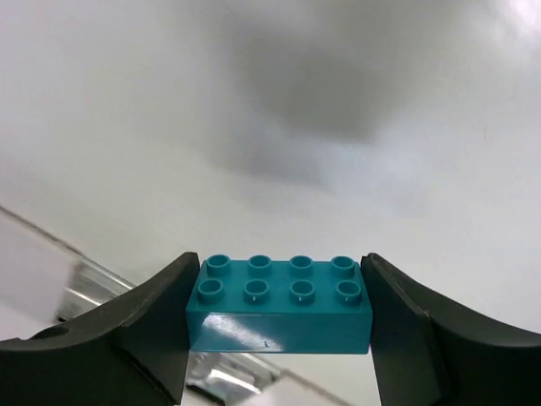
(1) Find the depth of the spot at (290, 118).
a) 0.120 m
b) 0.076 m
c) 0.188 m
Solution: c
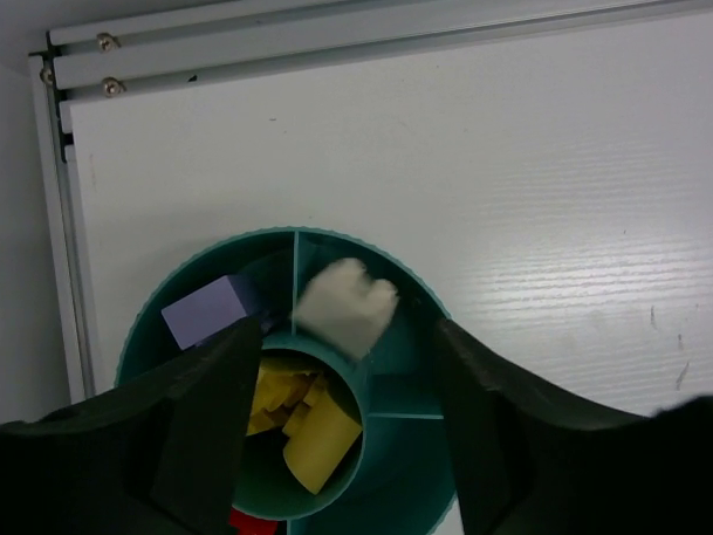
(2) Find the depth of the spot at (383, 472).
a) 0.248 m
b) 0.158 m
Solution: a
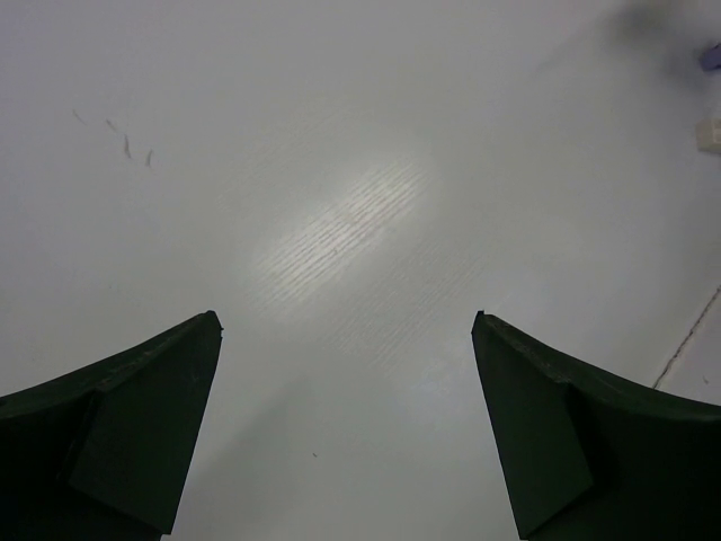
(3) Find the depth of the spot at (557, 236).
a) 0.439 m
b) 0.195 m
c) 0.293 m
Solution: a
